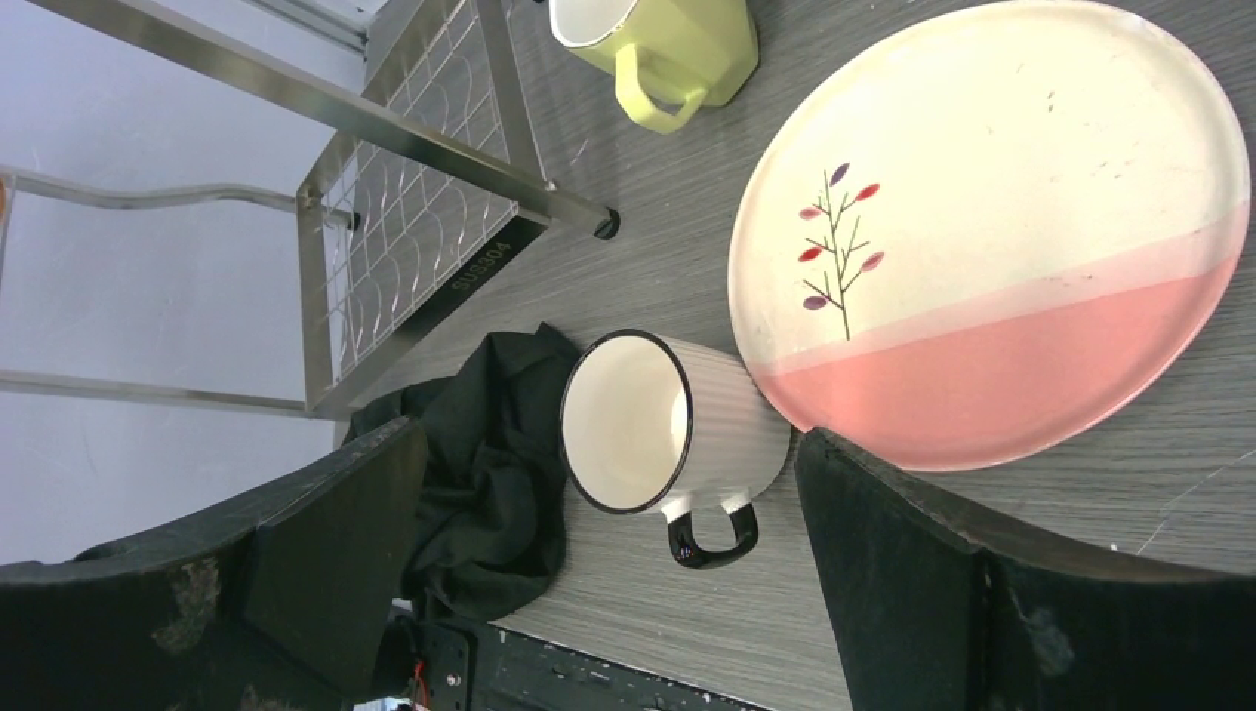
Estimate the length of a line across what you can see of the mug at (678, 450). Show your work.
True size: about 11.6 cm
Edge pixels: (562, 411), (771, 482)
Size in pixels = sqrt((771 - 562)^2 + (482 - 411)^2) = 221 px
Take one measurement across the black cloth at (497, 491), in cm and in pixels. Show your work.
True size: about 17.2 cm
Edge pixels: (455, 377), (536, 596)
Size in pixels = sqrt((536 - 455)^2 + (596 - 377)^2) = 233 px
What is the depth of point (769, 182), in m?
0.351
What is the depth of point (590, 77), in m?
0.508
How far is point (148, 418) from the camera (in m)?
0.704
